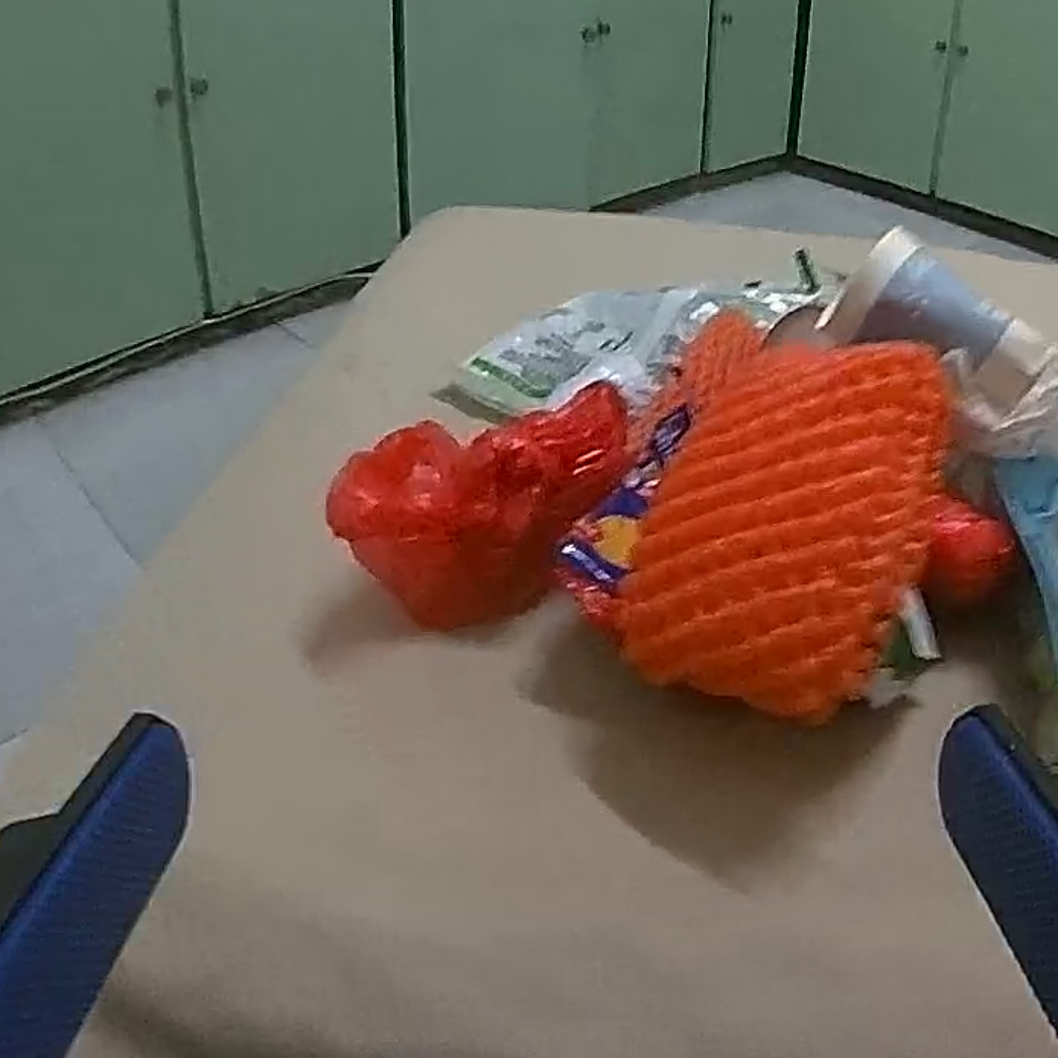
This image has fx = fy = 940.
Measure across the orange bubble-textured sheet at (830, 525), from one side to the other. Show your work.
True size ~ 7.2 cm
Edge pixels: (663, 479), (924, 551)
Size in the image = sqrt((924 - 663)**2 + (551 - 479)**2) = 271 px
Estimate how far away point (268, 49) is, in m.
1.401
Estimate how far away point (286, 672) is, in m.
0.285
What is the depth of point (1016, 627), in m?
0.300
